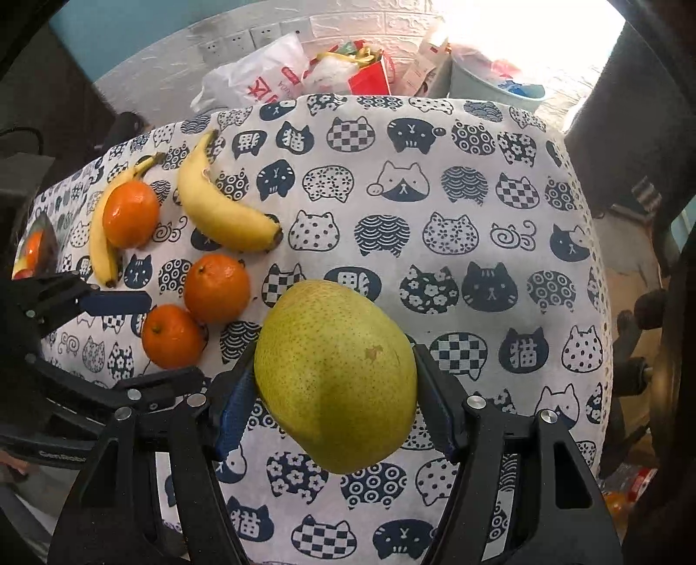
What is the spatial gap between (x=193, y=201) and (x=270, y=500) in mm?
230

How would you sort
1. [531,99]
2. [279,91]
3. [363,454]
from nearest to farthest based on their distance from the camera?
[363,454]
[531,99]
[279,91]

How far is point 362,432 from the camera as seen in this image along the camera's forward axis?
73mm

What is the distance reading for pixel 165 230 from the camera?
0.219 meters

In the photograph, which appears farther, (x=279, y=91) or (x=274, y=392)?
(x=279, y=91)

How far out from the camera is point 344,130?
0.201 m

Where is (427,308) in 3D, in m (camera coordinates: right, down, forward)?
(0.061, 0.018, 0.172)

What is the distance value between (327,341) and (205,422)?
47 millimetres

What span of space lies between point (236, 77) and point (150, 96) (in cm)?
46.6

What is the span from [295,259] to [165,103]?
97.2 centimetres

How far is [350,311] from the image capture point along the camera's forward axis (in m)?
0.091

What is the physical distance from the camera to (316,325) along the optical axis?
86 mm

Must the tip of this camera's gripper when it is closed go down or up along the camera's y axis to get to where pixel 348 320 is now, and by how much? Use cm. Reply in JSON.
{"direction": "up", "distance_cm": 2.4}

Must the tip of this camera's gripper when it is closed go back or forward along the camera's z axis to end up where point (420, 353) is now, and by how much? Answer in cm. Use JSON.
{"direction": "back", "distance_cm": 3.0}

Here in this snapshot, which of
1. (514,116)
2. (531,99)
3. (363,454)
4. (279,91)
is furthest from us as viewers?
(279,91)

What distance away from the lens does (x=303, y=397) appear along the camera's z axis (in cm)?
7.7

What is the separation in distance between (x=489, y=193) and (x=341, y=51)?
55.5cm

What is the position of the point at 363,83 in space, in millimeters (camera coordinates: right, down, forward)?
(57, -411, 444)

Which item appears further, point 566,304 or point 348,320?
point 566,304

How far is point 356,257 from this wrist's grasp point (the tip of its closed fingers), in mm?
83

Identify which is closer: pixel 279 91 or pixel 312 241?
pixel 312 241

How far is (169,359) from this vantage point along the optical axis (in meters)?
0.147

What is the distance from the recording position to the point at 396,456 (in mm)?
141

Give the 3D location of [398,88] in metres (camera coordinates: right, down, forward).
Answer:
(0.160, -0.500, 0.551)

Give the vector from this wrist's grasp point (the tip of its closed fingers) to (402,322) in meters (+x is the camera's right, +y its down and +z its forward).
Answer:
(0.042, -0.010, 0.043)

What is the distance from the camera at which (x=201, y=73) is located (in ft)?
1.862

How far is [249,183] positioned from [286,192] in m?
0.041
